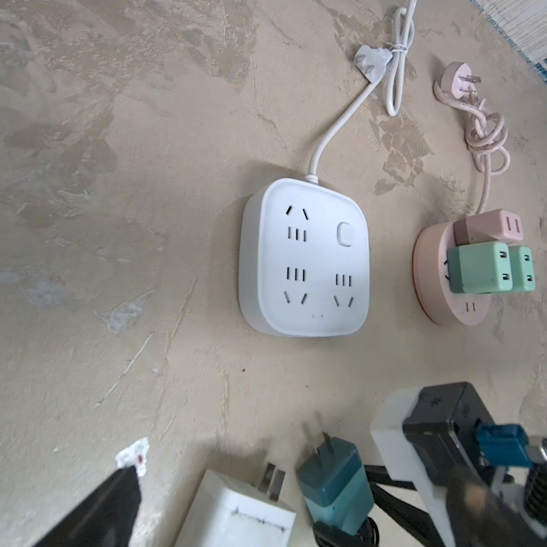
If the white charger is going to bump into the teal plug by moving sideways, it has to move which way in the picture, left or right?
a. right
b. left
Answer:
a
With the origin at the teal plug and x increasing to the right in the image, is the white charger's x coordinate negative or positive?
a. negative
b. positive
Answer:
a
